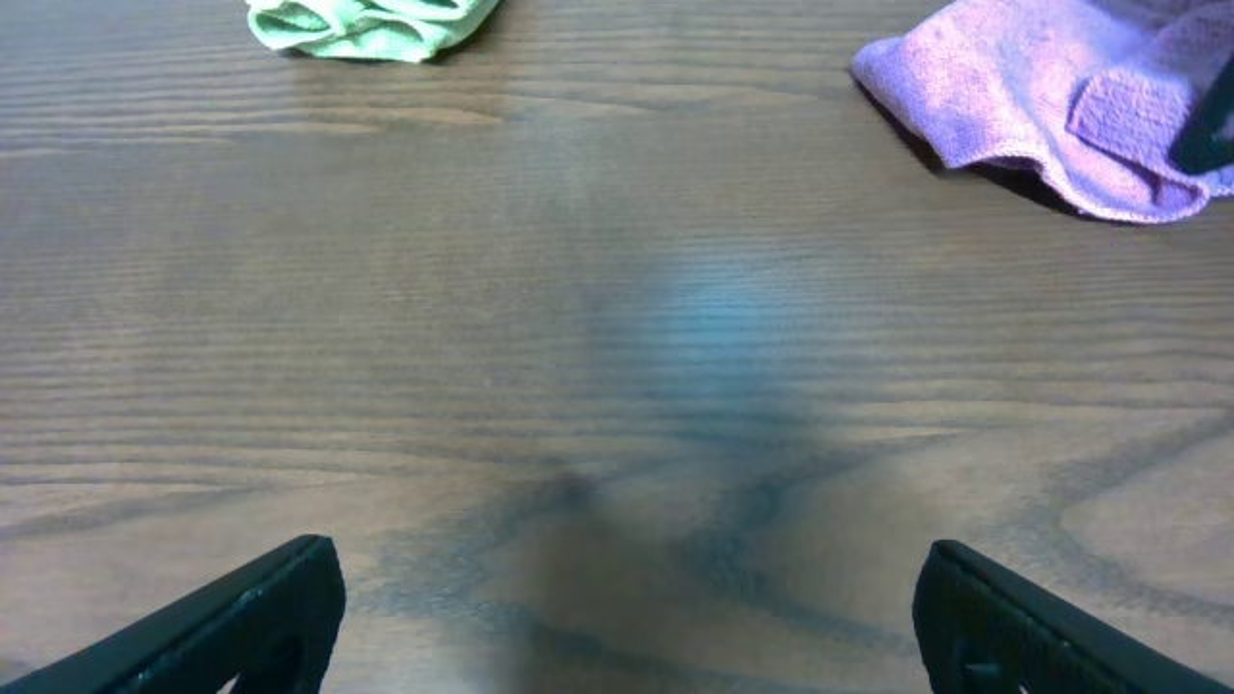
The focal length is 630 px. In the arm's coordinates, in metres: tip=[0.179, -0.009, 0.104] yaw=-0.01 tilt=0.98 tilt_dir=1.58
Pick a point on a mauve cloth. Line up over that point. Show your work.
Mauve cloth: at (1051, 85)
Where the gripper would land: (625, 643)
Offset right in the image ≈ 0.206 m
Offset up in the image ≈ 0.244 m
Image right, in the arm's axes = (cos(yaw), sin(yaw)) = (cos(-0.01), sin(-0.01)) = (1.000, -0.010)
Image up, in the arm's axes = (-sin(yaw), cos(yaw)) = (0.010, 1.000)
Move = offset right × image right + offset up × image up = 0.206 × (1.000, -0.010) + 0.244 × (0.010, 1.000) = (0.208, 0.242) m
Goal = tip + move = (0.179, -0.009) + (0.208, 0.242) = (0.387, 0.233) m
Length of the move = √(0.208² + 0.242²) = 0.319 m
Already lined up (within 0.02 m)? 0.319 ≥ 0.02, so no
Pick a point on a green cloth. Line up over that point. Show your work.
Green cloth: at (378, 29)
Where the gripper would land: (625, 643)
Offset right in the image ≈ -0.127 m
Offset up in the image ≈ 0.281 m
Image right, in the arm's axes = (cos(yaw), sin(yaw)) = (cos(-0.01), sin(-0.01)) = (1.000, -0.010)
Image up, in the arm's axes = (-sin(yaw), cos(yaw)) = (0.010, 1.000)
Move = offset right × image right + offset up × image up = -0.127 × (1.000, -0.010) + 0.281 × (0.010, 1.000) = (-0.124, 0.282) m
Goal = tip + move = (0.179, -0.009) + (-0.124, 0.282) = (0.055, 0.273) m
Length of the move = √((-0.124)² + 0.282²) = 0.308 m
Already lined up (within 0.02 m)? 0.308 ≥ 0.02, so no
